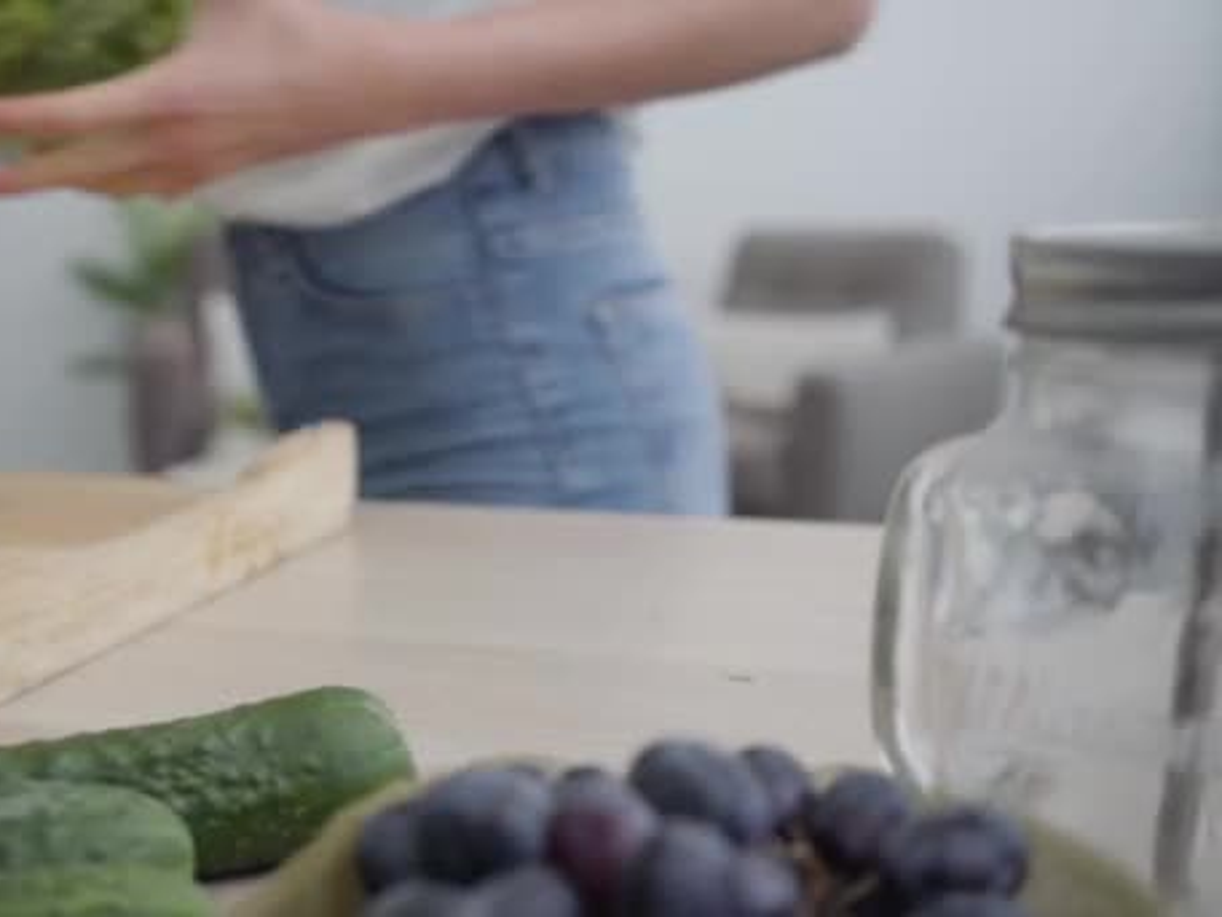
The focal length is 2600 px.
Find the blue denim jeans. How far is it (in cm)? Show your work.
Location: (497, 336)
Opposite edges: (234, 261), (716, 400)
Apparent size = sqrt((716 - 234)^2 + (400 - 261)^2) = 502 px
Physical size: about 36.5 cm
Depth = focal length * physical size / apparent size = 2600 * 36.5 / 502 = 189.0 cm
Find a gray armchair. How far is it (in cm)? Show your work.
Location: (861, 390)
Opposite edges: (810, 518), (901, 229)
Apparent size = sqrt((901 - 810)^2 + (518 - 229)^2) = 303 px
Physical size: about 50.6 cm
Depth = focal length * physical size / apparent size = 2600 * 50.6 / 303 = 434.2 cm
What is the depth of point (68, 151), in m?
1.61
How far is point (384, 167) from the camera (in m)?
1.83
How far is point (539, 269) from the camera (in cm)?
186.7
